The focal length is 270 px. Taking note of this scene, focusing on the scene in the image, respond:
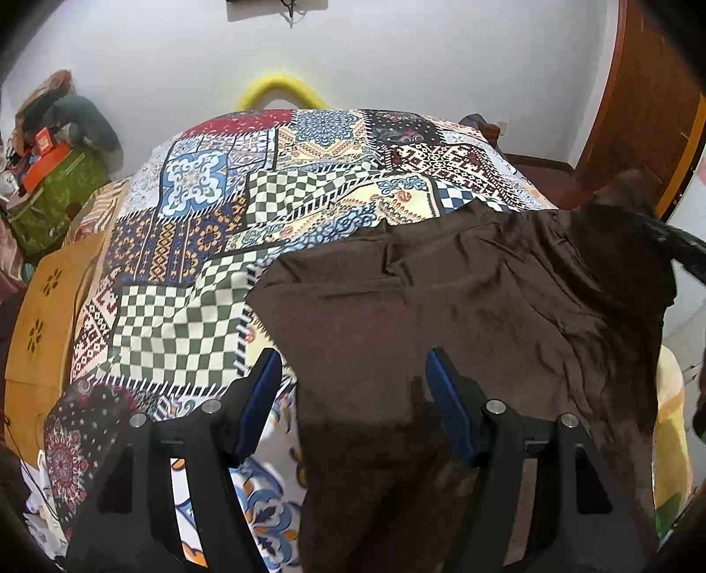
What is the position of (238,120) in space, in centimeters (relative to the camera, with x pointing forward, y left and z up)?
(44.9, 24.0, 34.0)

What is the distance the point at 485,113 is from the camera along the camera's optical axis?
1.19 m

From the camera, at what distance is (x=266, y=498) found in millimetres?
127

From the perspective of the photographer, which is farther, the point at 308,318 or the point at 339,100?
the point at 339,100

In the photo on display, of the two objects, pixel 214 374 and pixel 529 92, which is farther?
pixel 529 92

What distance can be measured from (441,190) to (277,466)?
0.933 ft

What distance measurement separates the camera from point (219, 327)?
0.21 meters

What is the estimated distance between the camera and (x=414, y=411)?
143mm

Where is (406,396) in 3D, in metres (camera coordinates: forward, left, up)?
(0.148, -0.031, -0.066)

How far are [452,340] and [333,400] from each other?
8.6 cm

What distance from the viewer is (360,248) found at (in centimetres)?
21.9

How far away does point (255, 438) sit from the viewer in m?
0.07

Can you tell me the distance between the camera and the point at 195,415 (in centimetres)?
6.6

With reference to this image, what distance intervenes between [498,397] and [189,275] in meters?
0.37

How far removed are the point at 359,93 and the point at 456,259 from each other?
119.9cm

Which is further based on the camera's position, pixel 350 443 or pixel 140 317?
pixel 140 317

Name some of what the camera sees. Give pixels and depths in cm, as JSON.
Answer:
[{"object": "brown garment", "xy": [441, 300], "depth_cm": 19.0}, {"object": "patchwork bedcover", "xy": [199, 212], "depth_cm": 36.0}]

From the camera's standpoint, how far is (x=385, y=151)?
41.5cm
